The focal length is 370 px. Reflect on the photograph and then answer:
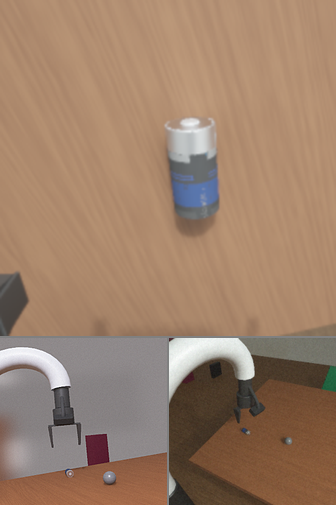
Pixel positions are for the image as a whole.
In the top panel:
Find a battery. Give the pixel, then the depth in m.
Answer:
[193, 167], 0.190 m

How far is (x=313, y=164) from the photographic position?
0.682ft

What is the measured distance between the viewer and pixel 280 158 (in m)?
0.209

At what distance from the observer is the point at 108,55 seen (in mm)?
200

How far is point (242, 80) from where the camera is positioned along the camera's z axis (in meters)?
0.196

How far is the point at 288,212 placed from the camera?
8.74 inches

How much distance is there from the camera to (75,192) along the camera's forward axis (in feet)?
0.767

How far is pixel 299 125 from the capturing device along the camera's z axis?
0.200 meters
